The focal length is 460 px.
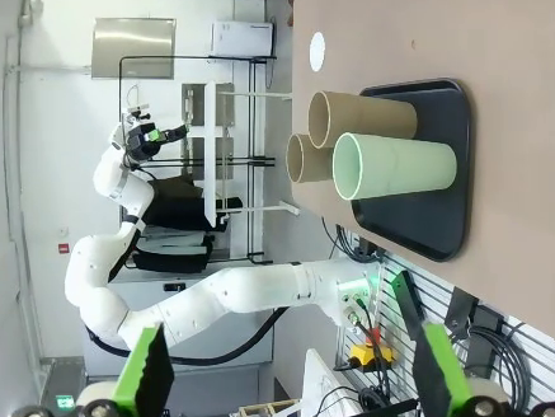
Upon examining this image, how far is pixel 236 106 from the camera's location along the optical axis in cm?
429.1

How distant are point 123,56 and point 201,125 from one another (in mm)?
1031

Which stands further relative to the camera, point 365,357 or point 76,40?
point 76,40

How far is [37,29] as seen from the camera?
150.60 inches

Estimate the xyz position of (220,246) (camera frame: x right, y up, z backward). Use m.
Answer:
(-0.559, -0.368, -4.421)

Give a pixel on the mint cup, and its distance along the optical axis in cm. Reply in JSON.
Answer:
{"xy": [396, 164], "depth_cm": 56.6}

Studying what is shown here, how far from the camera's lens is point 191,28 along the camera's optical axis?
4173mm

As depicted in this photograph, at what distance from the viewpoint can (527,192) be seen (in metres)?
0.48

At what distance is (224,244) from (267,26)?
2.19m

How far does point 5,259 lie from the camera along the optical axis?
140.05 inches

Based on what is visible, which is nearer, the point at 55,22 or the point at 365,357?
the point at 365,357

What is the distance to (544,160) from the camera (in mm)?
452

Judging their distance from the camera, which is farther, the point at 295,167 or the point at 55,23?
the point at 55,23

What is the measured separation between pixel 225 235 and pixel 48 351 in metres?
2.39

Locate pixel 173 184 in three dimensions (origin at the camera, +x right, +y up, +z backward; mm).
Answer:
(-964, 217, -4129)

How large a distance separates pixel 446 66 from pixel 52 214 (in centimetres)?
436.5

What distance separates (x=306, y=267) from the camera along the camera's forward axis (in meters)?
1.13

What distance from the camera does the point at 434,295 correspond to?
90.5cm
